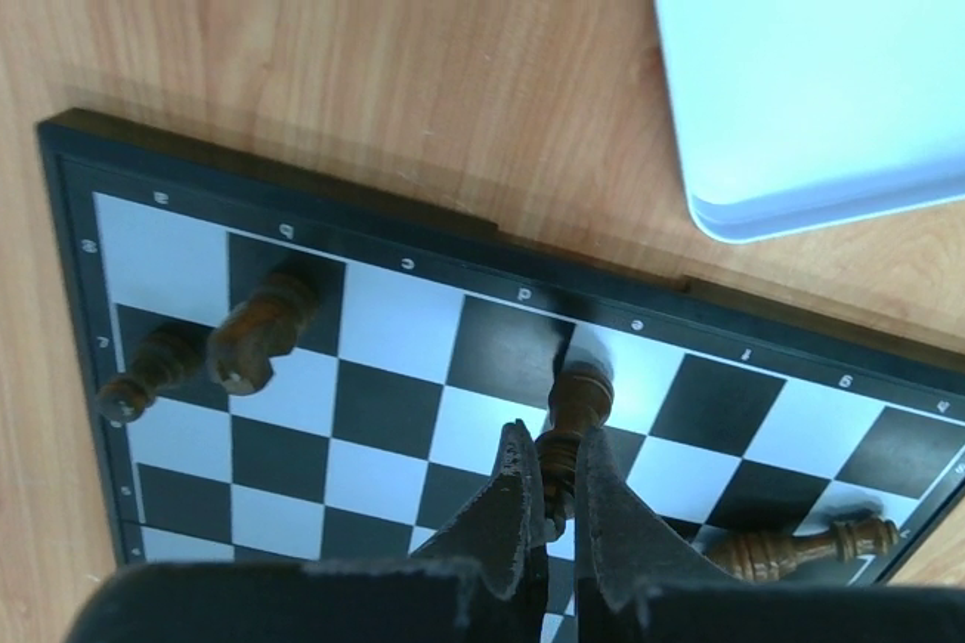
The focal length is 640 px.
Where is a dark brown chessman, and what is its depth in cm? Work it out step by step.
Position in the image: (256, 336)
Edges: (233, 312), (287, 353)
Size in pixels = √((287 − 233)² + (353 − 312)²) = 68 px
Real size ≈ 1.6 cm
Distance from the camera = focal length × real size / size in pixels = 640 × 1.6 / 68 = 15.1 cm
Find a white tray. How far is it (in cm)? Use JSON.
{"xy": [865, 107], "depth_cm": 15.6}
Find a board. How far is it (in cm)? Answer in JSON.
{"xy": [800, 422], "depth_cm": 19.2}
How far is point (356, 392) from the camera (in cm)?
19.2
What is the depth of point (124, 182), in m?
0.158
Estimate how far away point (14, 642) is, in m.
0.303
